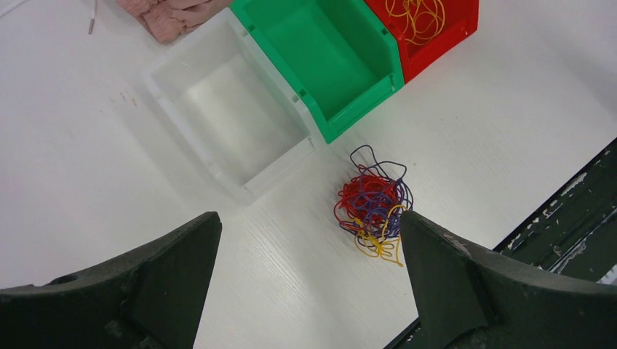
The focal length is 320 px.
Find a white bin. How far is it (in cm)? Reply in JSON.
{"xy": [221, 91], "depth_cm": 40.4}
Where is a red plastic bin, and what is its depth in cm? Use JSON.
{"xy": [418, 54], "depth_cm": 36.9}
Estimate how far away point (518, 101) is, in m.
0.420
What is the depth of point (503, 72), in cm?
42.1
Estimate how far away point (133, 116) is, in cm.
39.9
